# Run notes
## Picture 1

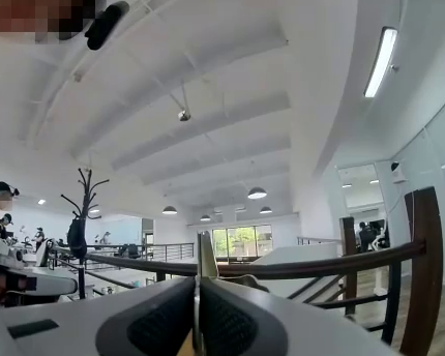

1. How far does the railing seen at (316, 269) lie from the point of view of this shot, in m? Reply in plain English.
Close to 0.65 m.
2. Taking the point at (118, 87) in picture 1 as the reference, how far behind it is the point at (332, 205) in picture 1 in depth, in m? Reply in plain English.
Estimated 0.50 m.
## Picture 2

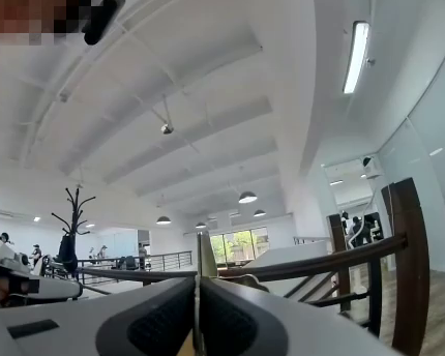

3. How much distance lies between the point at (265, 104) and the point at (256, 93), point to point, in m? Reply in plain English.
Roughly 0.36 m.
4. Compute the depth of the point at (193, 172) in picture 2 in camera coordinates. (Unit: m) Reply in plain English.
About 4.87 m.
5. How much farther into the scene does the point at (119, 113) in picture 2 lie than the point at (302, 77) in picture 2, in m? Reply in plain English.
About 1.28 m further away.
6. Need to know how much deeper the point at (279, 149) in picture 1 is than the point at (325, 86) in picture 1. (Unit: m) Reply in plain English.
My estimate is 2.86 m.
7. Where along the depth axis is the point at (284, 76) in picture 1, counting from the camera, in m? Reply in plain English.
Estimated at 2.57 m.
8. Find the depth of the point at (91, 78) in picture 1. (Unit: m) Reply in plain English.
Approximately 1.87 m.
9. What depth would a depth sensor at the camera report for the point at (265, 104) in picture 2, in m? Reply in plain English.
Somewhere near 3.22 m.
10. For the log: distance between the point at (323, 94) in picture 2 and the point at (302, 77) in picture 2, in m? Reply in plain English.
~0.24 m
